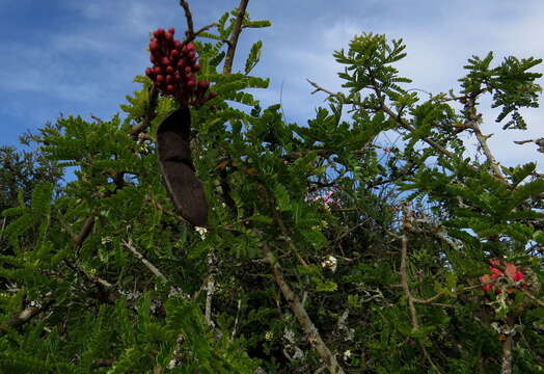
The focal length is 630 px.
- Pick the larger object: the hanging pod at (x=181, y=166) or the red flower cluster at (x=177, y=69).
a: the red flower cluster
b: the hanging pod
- b: the hanging pod
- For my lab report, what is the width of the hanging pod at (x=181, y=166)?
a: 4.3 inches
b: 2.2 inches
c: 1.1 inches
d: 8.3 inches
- c: 1.1 inches
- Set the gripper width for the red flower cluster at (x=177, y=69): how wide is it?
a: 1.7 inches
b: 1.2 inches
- a: 1.7 inches
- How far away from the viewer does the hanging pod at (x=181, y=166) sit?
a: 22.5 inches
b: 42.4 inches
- a: 22.5 inches
